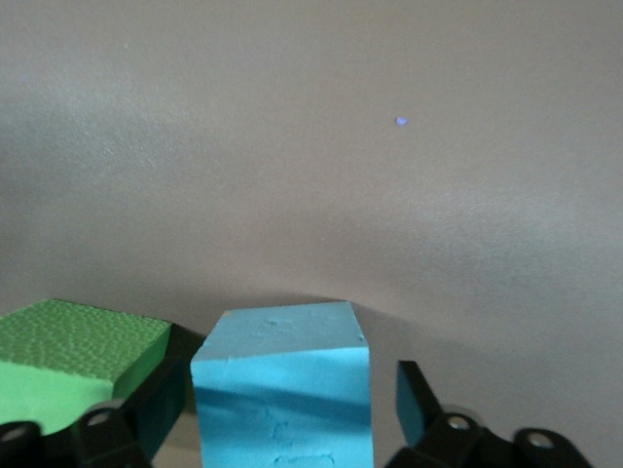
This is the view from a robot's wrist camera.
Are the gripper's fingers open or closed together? The fingers are apart, with a block between them.
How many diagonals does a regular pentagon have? Five
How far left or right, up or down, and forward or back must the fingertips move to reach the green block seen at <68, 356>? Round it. 8cm left, 2cm up and 3cm back
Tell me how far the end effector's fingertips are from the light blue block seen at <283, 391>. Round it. 4cm
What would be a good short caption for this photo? Robot gripper reaching around a block
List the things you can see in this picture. Blue block, green block, black gripper fingers, small bluish speck, plain greyish surface
